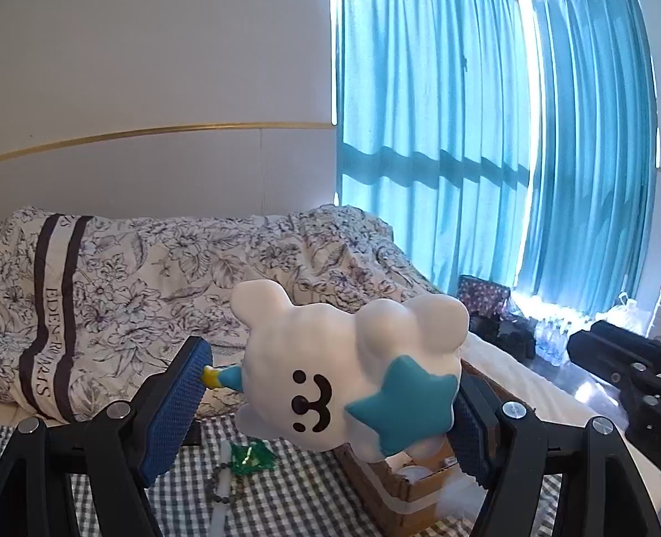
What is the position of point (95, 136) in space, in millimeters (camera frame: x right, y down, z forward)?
(-903, -502, 1011)

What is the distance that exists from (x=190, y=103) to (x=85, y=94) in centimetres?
45.1

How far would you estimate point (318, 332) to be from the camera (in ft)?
0.271

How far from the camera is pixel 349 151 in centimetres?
152.6

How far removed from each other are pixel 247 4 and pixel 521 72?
181.0 centimetres

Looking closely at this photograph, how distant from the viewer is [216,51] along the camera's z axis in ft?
3.598

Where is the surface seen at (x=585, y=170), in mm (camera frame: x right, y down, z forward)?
(1697, -620, 1724)

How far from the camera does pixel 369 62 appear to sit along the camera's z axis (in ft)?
4.611

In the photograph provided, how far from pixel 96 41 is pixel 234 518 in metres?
1.563

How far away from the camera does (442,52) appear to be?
153.1 centimetres

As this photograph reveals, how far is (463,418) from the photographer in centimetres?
7.9

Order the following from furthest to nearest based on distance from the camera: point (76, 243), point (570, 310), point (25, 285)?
point (570, 310), point (76, 243), point (25, 285)

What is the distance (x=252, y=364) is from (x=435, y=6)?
6.873ft

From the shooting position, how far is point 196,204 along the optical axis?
125.5cm

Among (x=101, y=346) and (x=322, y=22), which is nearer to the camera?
(x=101, y=346)

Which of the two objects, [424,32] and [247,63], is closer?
[247,63]

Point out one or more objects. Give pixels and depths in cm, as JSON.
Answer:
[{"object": "white toy", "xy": [345, 372], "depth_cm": 7.9}]

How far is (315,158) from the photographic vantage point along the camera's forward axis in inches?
55.08
